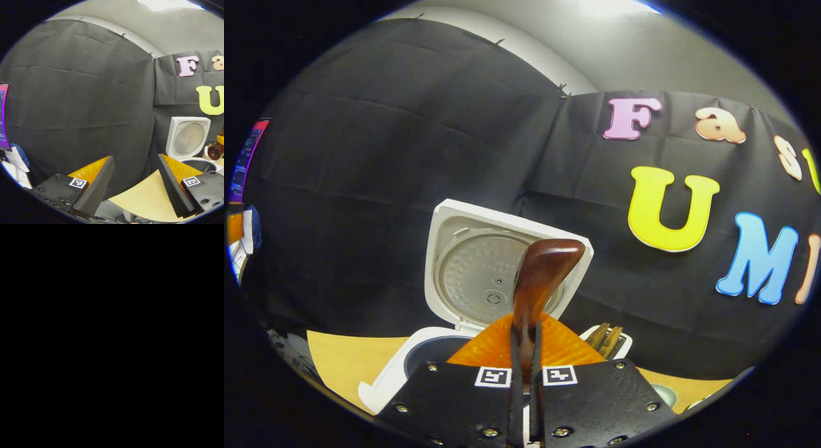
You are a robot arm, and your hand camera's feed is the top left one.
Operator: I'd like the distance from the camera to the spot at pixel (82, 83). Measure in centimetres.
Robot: 67.7 cm
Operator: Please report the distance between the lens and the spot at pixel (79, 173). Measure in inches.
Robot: 3.6 in
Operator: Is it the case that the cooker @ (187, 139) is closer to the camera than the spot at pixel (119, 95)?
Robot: Yes
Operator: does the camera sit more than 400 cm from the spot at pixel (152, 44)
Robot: No
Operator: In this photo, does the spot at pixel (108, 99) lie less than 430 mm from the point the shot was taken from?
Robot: No
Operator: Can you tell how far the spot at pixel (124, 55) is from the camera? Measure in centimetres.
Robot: 93.5 cm
